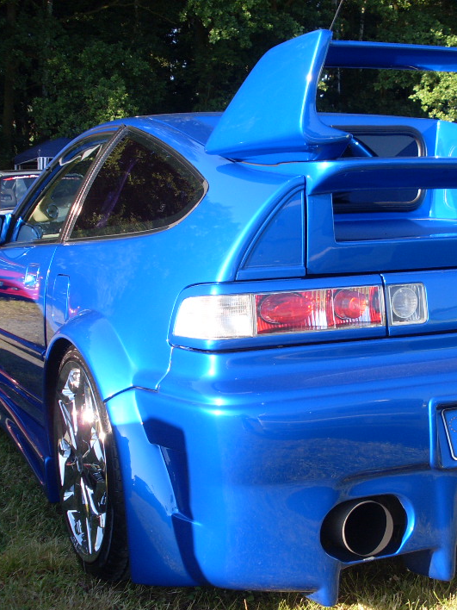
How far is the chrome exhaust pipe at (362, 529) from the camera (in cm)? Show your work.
Edge pixels: (323, 530), (394, 530)
Actual size ≈ 15.3 cm
Size in pixels = 394 - 323 = 71 px
Focal length ≈ 970 px
Distance = focal length × actual size / size in pixels = 970 × 15.3 / 71 = 209.0 cm
